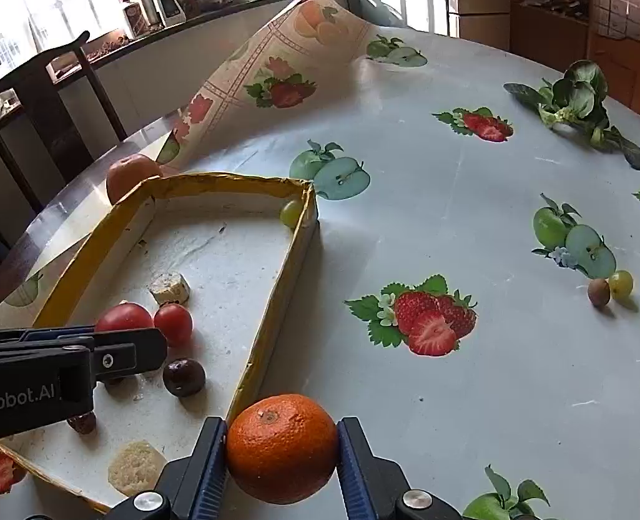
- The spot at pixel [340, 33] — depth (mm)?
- 522mm.
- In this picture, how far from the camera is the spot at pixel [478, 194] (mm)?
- 344mm.
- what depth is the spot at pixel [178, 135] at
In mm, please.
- 459mm.
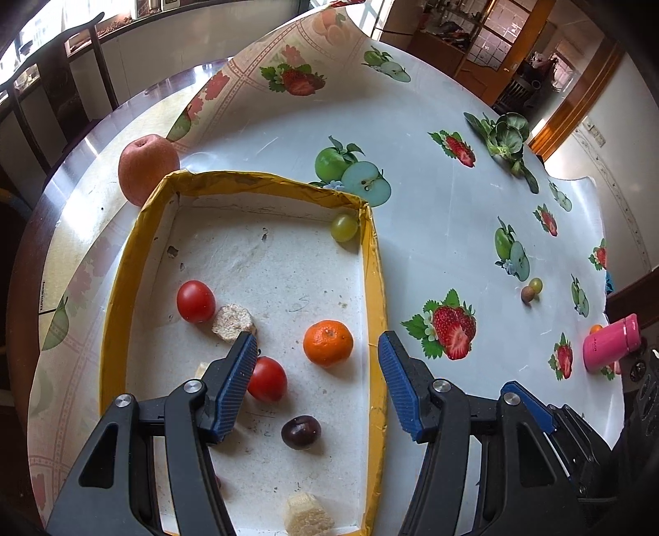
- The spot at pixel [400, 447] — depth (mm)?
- 168mm.
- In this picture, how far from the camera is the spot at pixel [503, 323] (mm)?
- 240mm.
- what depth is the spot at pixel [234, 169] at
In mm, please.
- 251mm.
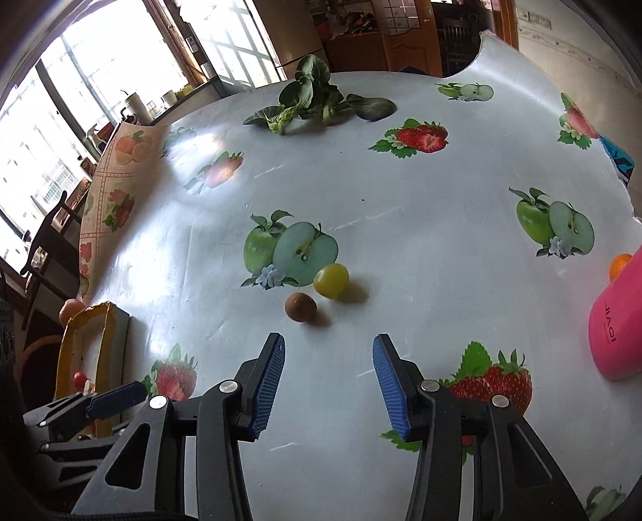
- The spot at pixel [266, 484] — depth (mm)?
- 120mm.
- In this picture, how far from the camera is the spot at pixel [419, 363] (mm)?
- 139mm.
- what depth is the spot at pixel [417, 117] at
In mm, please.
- 249mm.
